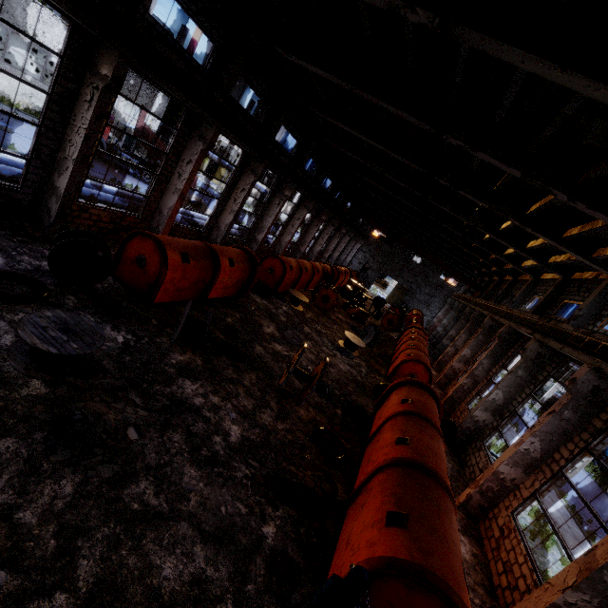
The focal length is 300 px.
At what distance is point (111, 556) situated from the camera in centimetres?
455

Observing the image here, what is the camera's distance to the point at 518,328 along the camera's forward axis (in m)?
15.9

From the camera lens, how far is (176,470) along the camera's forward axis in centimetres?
621

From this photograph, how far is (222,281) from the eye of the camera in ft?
45.4

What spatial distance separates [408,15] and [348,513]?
11.3m

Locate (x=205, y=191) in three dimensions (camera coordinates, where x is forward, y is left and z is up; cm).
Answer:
(4647, 1503, 1721)

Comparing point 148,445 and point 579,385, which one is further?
point 579,385

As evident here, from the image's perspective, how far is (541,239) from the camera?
1530 centimetres

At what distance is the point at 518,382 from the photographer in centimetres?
1370

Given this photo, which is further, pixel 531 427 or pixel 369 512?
pixel 531 427

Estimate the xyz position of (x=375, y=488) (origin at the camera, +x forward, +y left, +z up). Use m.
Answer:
(7.01, -1.65, -4.26)

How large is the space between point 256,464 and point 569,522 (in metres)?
19.4

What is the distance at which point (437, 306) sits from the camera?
4794 cm

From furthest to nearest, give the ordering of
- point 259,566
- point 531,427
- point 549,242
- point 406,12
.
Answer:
point 549,242, point 531,427, point 406,12, point 259,566

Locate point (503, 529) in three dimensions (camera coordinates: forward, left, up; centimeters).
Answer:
(938, -617, -696)

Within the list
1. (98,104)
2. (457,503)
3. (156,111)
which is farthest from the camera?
(156,111)

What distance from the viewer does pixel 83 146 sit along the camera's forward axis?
378 inches

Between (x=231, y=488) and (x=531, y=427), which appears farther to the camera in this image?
(x=531, y=427)

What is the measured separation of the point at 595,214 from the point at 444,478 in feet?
28.8

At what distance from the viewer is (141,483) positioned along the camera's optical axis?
18.5ft

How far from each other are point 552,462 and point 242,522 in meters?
9.61

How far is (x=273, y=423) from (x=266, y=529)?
3.11 metres

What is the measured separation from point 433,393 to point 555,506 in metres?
12.4
